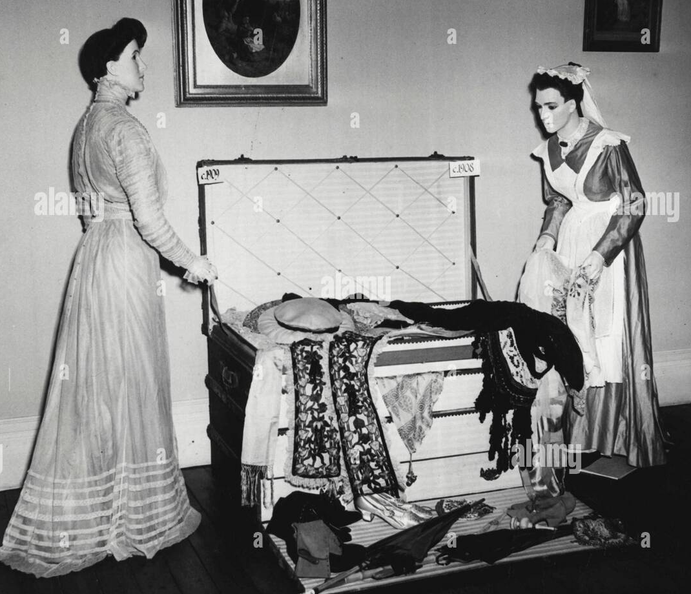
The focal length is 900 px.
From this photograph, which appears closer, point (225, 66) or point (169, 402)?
point (169, 402)

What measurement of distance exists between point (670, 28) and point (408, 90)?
1.69 m

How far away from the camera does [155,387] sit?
3597mm

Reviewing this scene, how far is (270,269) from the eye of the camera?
14.8 feet

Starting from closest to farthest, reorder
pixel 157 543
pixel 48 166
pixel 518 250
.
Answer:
1. pixel 157 543
2. pixel 48 166
3. pixel 518 250

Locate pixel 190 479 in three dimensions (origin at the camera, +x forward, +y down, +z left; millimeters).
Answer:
(4438, 903, 768)

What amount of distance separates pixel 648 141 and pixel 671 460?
6.22 feet

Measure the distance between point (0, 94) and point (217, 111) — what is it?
99 centimetres

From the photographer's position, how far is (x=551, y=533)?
3609 millimetres

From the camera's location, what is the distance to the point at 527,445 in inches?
158

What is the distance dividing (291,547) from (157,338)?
0.99 meters

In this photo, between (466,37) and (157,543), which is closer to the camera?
(157,543)

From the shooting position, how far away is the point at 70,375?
3502 millimetres

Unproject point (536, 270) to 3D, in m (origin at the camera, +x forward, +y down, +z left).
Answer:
(4.28, -0.13, -0.91)

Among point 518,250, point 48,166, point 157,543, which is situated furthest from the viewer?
point 518,250

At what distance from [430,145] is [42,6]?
2.01 meters

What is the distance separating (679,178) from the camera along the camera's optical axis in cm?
538

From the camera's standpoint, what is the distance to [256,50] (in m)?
4.42

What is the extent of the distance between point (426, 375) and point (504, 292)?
138cm

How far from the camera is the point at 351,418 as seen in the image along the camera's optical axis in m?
3.69

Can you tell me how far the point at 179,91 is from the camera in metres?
4.34

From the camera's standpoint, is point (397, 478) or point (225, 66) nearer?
point (397, 478)

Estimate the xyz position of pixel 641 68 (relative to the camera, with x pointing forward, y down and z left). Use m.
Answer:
(5.19, -1.31, -1.70)
